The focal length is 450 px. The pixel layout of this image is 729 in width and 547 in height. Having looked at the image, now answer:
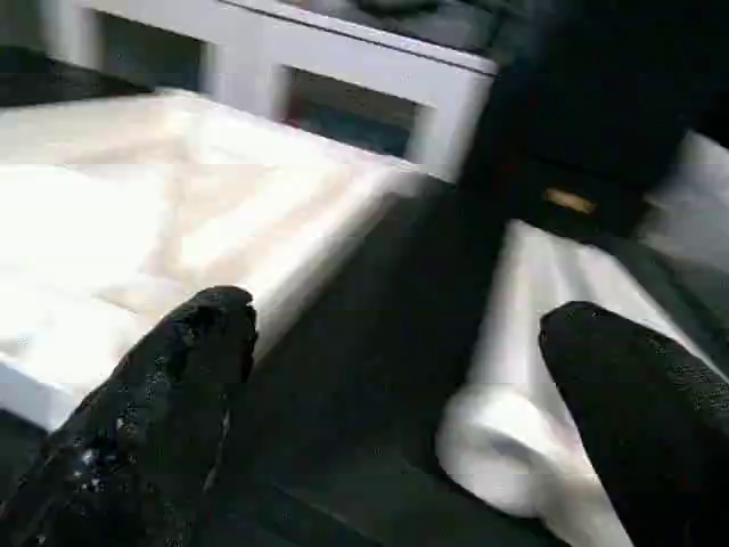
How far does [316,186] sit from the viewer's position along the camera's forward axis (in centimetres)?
54.4

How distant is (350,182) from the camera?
0.580m

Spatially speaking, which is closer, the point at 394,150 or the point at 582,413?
the point at 582,413

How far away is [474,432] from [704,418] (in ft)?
0.613

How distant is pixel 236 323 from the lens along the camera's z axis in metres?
0.092

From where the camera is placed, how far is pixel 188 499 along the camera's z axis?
6.8cm

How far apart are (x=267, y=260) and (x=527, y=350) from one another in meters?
0.213

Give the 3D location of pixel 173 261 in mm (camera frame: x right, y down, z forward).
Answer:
(-147, -13, 340)

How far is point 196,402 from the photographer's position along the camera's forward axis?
73mm

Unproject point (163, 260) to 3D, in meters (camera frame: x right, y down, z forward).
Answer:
(-0.154, -0.014, 0.338)

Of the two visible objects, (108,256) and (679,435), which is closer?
(679,435)

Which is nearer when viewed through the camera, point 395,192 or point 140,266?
point 140,266

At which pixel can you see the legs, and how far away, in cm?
[537,375], 28.9 cm

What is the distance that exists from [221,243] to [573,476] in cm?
30.7

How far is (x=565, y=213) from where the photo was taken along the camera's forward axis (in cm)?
81.8

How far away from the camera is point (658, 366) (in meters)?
0.071

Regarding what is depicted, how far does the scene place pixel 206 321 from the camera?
0.082 metres

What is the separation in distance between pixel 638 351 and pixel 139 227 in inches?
15.17
